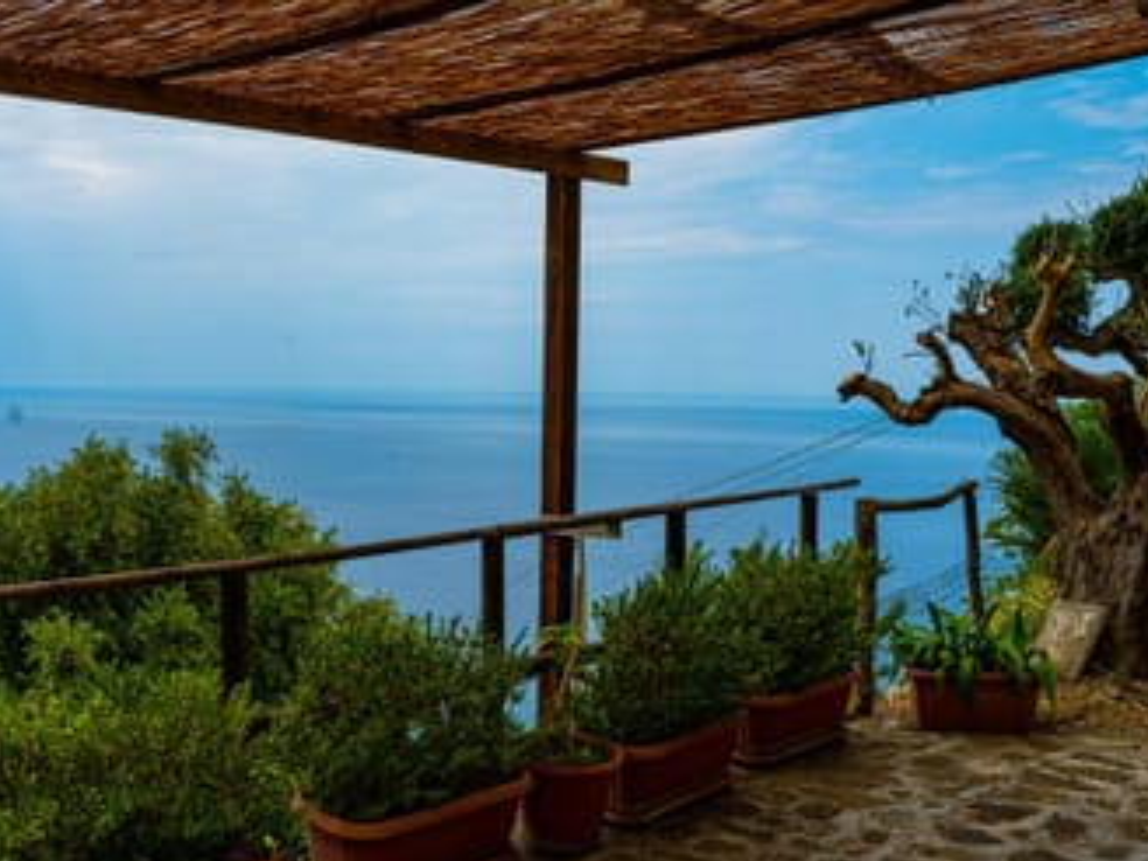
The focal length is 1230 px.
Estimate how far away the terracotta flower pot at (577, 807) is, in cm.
349.2
